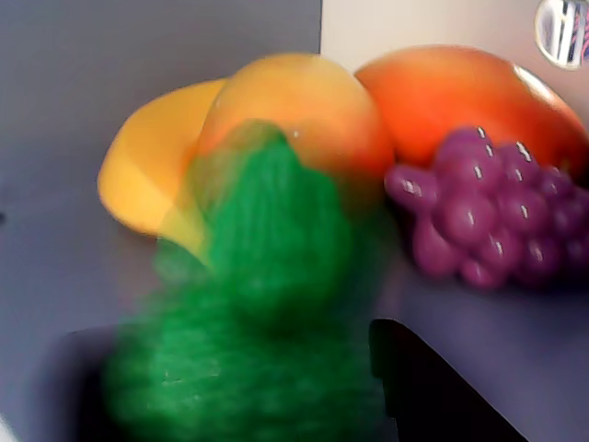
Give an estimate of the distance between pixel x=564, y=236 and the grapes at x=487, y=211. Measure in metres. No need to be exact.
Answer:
0.03 m
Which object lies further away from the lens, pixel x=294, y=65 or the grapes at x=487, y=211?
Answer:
Pixel x=294, y=65
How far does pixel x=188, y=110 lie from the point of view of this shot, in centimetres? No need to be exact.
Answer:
23 cm
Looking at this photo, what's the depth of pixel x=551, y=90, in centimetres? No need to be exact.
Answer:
21 cm
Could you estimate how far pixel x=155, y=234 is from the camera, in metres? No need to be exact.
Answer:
0.19 m
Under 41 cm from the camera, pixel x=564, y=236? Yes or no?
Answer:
Yes
